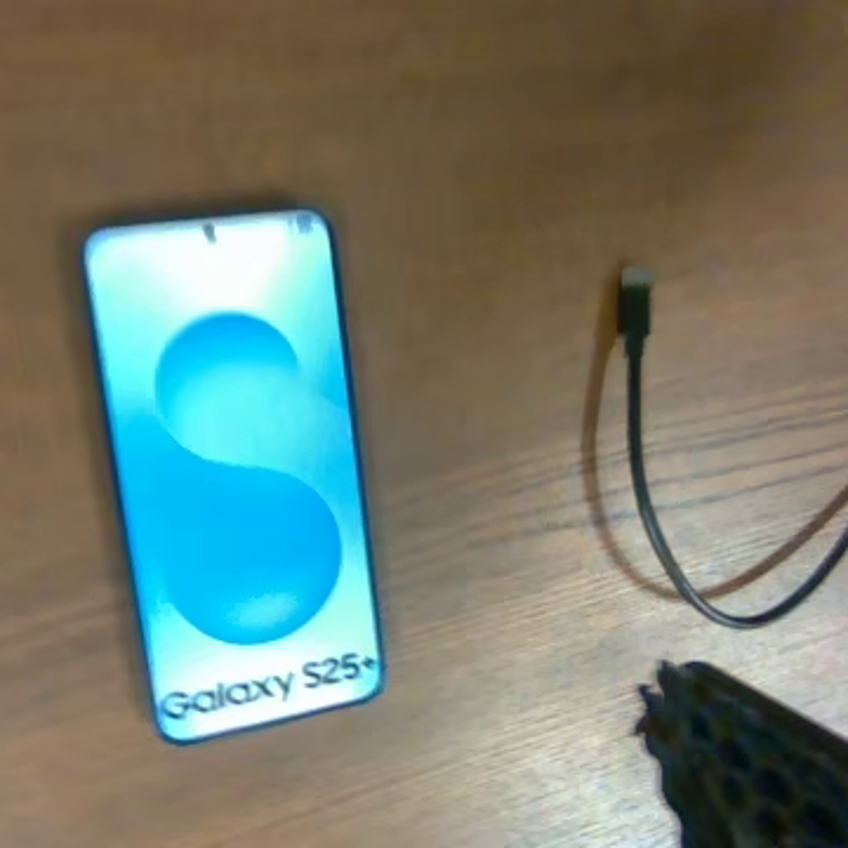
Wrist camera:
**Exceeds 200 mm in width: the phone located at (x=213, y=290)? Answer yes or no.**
No

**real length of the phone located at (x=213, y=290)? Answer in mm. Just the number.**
157

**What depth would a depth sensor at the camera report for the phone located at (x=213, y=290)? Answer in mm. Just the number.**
225

